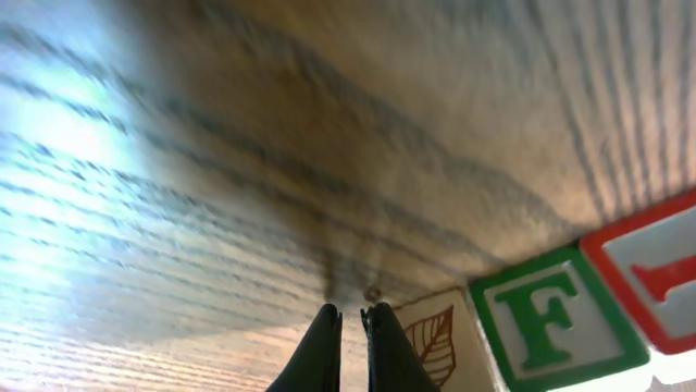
**Find the left/right offset of the green-edged block @ 563,341 relative to the tips of the gripper.
(a) left 4.9 cm (b) right 4.9 cm**
(b)

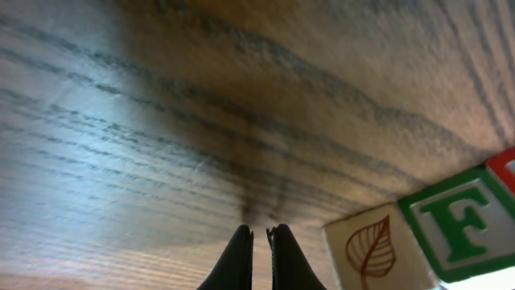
**Find the left/right offset of the red-edged block @ 497,164 relative to the tips of the gripper.
(a) left 7.6 cm (b) right 7.6 cm**
(b)

